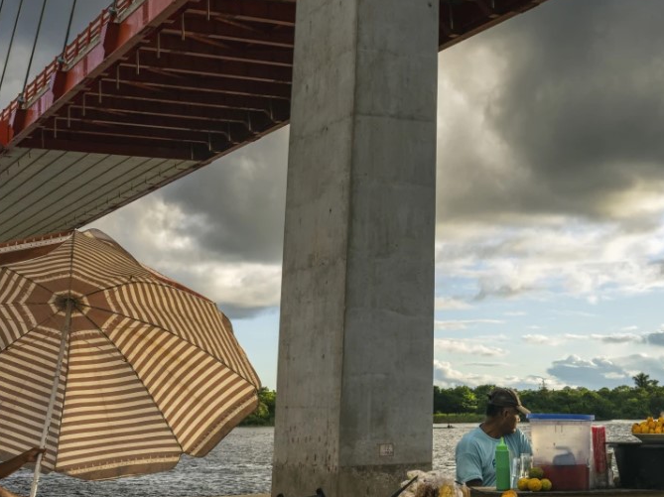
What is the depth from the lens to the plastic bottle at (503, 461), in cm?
525.4
